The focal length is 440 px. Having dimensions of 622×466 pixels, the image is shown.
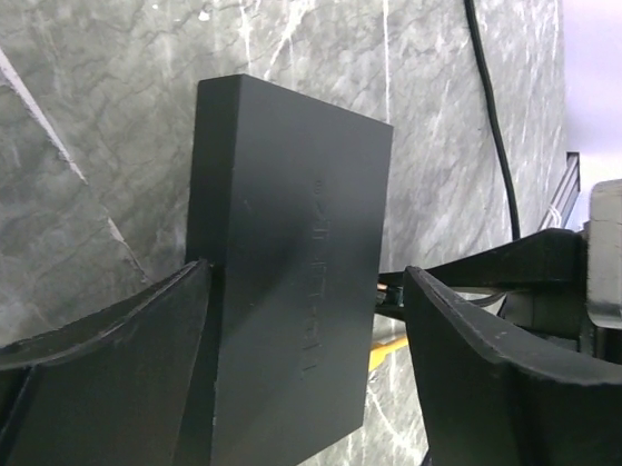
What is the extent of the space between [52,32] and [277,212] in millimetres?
89

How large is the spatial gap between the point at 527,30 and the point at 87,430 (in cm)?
50.2

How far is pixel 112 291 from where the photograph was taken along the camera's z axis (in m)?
0.148

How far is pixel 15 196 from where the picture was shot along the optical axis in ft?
0.405

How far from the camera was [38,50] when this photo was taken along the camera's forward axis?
0.123 meters

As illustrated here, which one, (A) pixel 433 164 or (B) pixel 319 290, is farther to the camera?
(A) pixel 433 164

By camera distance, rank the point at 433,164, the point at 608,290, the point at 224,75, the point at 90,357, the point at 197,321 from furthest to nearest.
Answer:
1. the point at 433,164
2. the point at 224,75
3. the point at 197,321
4. the point at 608,290
5. the point at 90,357

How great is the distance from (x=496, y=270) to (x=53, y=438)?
175mm

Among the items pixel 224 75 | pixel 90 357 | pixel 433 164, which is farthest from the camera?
pixel 433 164

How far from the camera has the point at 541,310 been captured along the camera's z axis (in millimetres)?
188

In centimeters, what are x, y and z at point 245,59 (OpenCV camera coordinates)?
(-2.7, -7.1, 17.6)

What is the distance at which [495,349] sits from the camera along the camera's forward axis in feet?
0.256

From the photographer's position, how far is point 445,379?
0.100 m

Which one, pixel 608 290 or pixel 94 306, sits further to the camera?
pixel 94 306

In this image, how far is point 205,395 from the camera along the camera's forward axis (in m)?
0.155

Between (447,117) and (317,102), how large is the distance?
17.9 cm

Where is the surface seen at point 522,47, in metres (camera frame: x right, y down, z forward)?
(0.213, -0.187, 0.426)

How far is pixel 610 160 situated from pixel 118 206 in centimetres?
73.3

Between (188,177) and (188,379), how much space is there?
0.239 ft

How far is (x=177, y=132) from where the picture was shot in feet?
0.519

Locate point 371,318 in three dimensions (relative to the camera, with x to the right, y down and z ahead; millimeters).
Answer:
(31, 44, 224)

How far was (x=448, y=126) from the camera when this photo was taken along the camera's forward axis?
1.056 feet

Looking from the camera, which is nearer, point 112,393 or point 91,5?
point 112,393
